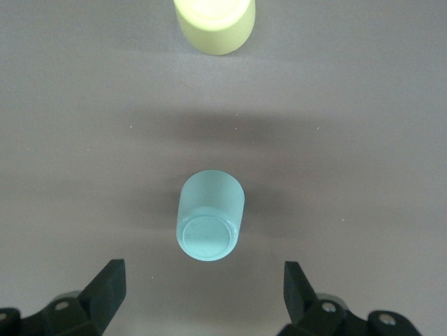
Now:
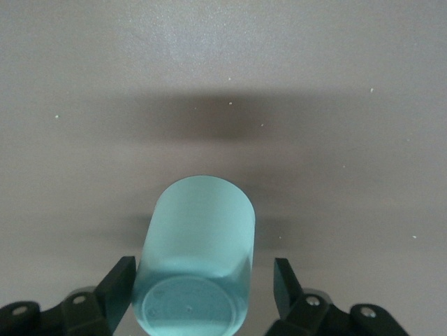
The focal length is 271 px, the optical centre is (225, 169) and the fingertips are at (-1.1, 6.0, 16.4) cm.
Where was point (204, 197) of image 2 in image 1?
[216, 182]
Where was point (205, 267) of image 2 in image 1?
[217, 212]
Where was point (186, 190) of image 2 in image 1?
[204, 176]
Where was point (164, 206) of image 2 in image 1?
[191, 184]
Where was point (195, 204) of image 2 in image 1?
[211, 184]
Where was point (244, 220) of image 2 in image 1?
[239, 197]
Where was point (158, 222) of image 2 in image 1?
[190, 192]
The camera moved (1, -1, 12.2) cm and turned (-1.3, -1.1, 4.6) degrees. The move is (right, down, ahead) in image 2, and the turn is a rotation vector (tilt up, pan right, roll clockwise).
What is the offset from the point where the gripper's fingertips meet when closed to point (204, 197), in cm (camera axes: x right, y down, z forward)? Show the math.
Same point in image 1: (216, 182)
Lens distortion: small
With the camera's turn undone = (216, 182) rotated by (1.3, 1.1, -4.6) degrees = (222, 176)
Shift in y = 176 - 197 = -21 px
Pixels from centre = 176 - 169 = 7 px
Depth = (focal length × move down - pixels from centre × move ahead) / shift = (271 × (-1) - 7 × 12.2) / (-21) = (-271 - 85.4) / (-21) = -356.4 / (-21) = 17.0 cm
Right of the camera = (x - centre x) × depth / focal length = (204 - 225) × 17.0 / 271 = -1.3 cm
Down from the camera = (y - centre y) × depth / focal length = (197 - 169) × 17.0 / 271 = 1.8 cm
Offset = (right, down, depth) - fingertips = (-1.3, 1.8, 17.0) - (-1.1, 6.0, 16.4) = (-0.2, -4.2, 0.6) cm
Would closing now pinch that exact spot? no
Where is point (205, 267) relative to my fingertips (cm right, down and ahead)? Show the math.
Same point in image 1: (217, 212)
Lens distortion: small
With the camera's turn undone = (217, 212) rotated by (1.3, 1.1, -4.6) degrees = (225, 206)
Shift in y = 206 - 267 = -61 px
Pixels from centre = 206 - 169 = 37 px
Depth = (focal length × move down - pixels from centre × move ahead) / shift = (271 × (-1) - 37 × 12.2) / (-61) = (-271 - 451.4) / (-61) = -722.4 / (-61) = 11.8 cm
Right of the camera = (x - centre x) × depth / focal length = (205 - 225) × 11.8 / 271 = -0.9 cm
Down from the camera = (y - centre y) × depth / focal length = (267 - 169) × 11.8 / 271 = 4.3 cm
Offset = (right, down, depth) - fingertips = (-0.9, 4.3, 11.8) - (-1.1, 6.0, 16.4) = (0.2, -1.7, -4.6) cm
Would closing now pinch that exact spot? no
